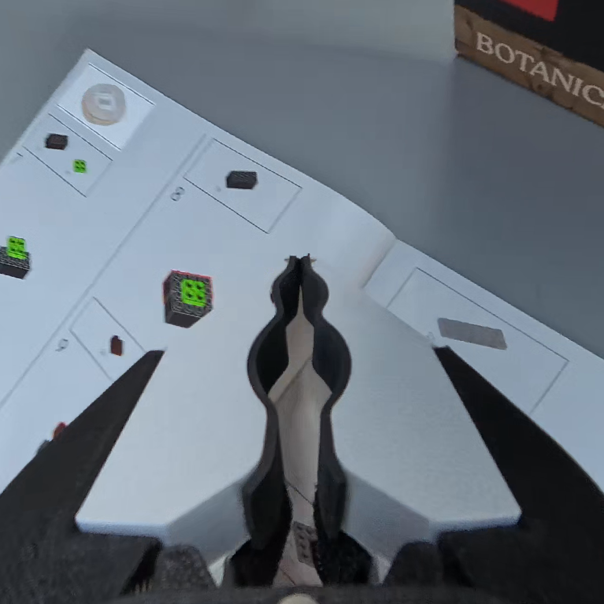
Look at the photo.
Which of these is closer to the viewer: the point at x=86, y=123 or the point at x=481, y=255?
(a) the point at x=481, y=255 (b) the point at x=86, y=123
(a)
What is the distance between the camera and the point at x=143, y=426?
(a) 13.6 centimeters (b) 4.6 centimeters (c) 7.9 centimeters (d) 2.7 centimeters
(c)
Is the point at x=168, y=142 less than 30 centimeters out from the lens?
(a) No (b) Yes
(b)
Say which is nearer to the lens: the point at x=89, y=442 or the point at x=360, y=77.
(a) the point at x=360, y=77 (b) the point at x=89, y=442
(b)
